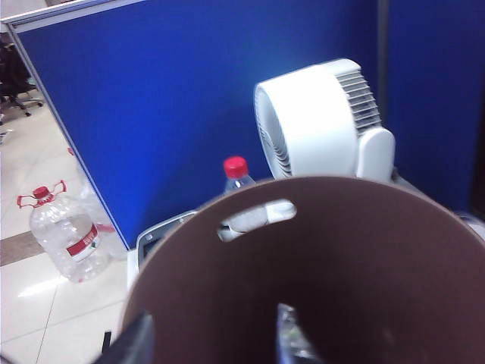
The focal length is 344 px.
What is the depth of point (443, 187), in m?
0.613
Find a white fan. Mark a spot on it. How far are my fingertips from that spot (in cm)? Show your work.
Where the fingertips would meet: pixel (214, 315), depth ≈ 9.6 cm
White fan: pixel (318, 122), depth ≈ 47.3 cm
Forward = object depth − fingertip depth = 47.3 − 9.6 = 37.7 cm
Right of the fingertips ≈ 10.7 cm
Down from the fingertips ≈ -11.7 cm
Total distance = √(forward² + right² + down²) = √(37.7² + 10.7² + (-11.7)²) = 40.9 cm
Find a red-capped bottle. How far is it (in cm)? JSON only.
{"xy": [237, 172], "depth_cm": 49.0}
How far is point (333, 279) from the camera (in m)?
0.311
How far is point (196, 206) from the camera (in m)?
0.711
